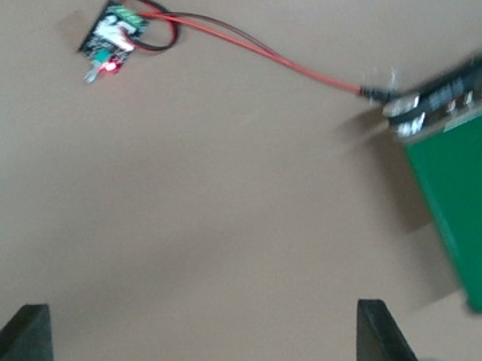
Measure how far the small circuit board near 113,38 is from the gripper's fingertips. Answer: ~286 millimeters.
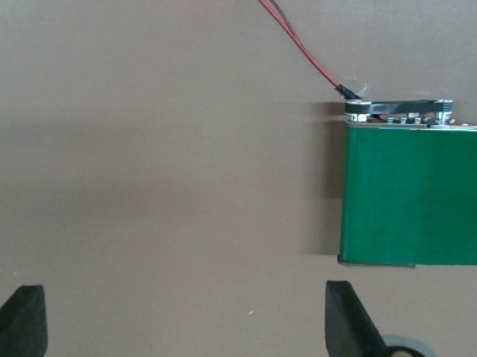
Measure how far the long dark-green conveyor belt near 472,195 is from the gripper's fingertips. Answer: ~433 millimeters.
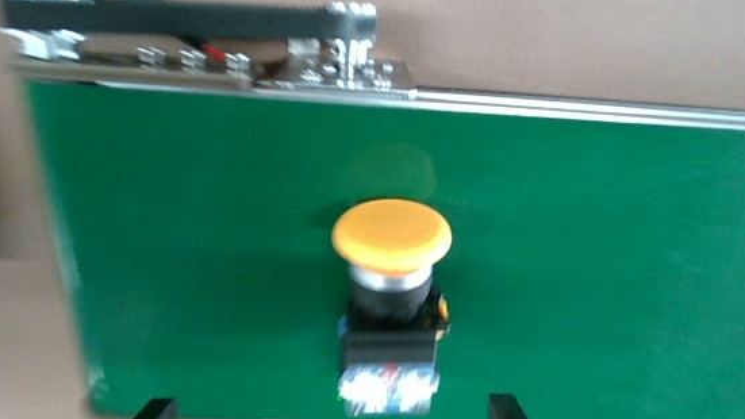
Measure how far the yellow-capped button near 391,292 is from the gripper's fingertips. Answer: ~43 millimeters.
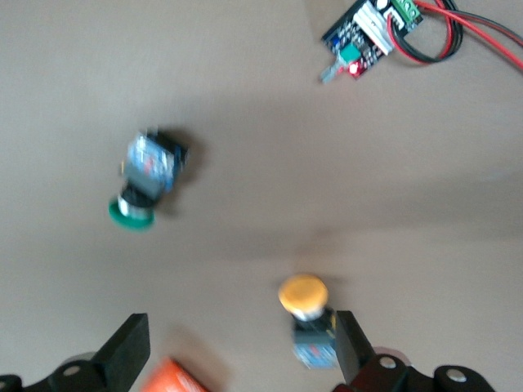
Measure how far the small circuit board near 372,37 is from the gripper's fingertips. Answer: ~179 millimeters.
